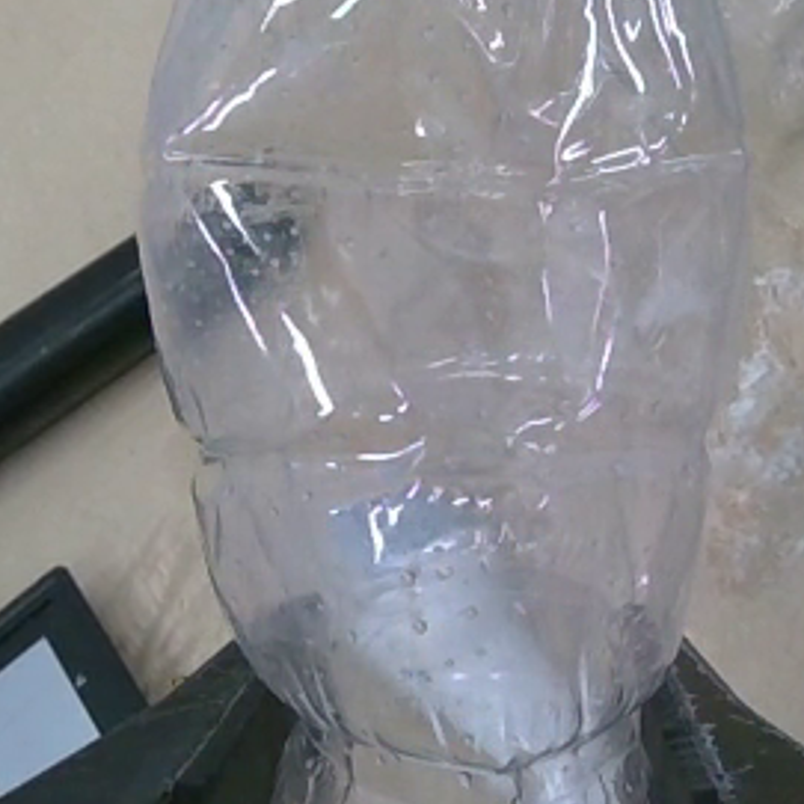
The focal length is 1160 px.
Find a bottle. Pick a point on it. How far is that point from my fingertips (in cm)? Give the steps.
Where the fingertips would meet: pixel (471, 634), depth ≈ 14.8 cm
Bottle: pixel (446, 152), depth ≈ 9.5 cm
Ahead = object depth − fingertip depth = 9.5 − 14.8 = -5.3 cm
Right of the fingertips ≈ 0.1 cm
Down from the fingertips ≈ -4.8 cm
Distance = √(ahead² + right² + down²) = √((-5.3)² + 0.1² + (-4.8)²) = 7.2 cm
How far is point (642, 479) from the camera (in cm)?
9.7
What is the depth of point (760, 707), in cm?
30.1
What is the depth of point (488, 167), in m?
0.095
